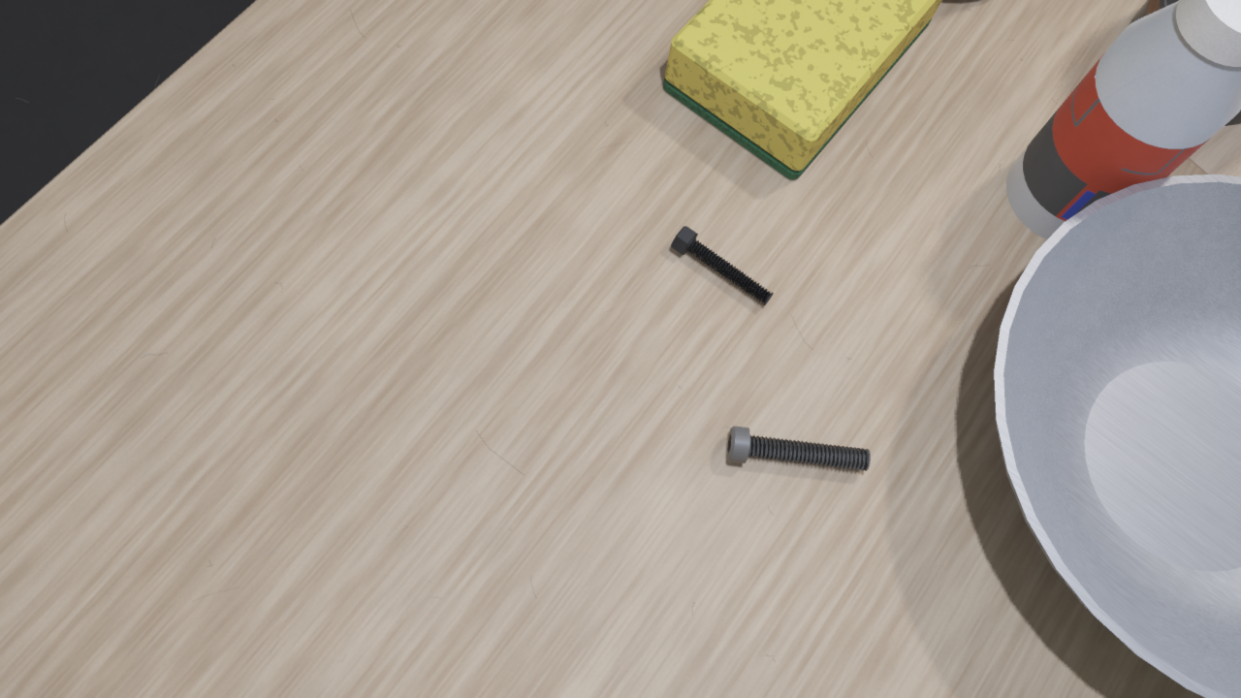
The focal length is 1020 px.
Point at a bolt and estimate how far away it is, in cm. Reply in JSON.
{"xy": [718, 264], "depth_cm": 37.3}
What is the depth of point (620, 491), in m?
0.35
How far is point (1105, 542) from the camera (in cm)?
34.8
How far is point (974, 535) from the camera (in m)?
0.35
